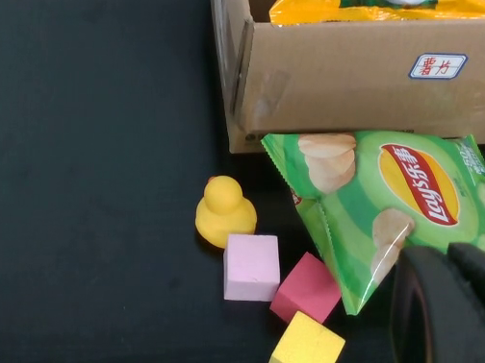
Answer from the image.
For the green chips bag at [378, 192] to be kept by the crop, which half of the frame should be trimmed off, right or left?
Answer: Left.
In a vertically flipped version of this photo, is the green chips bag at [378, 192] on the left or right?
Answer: Right.
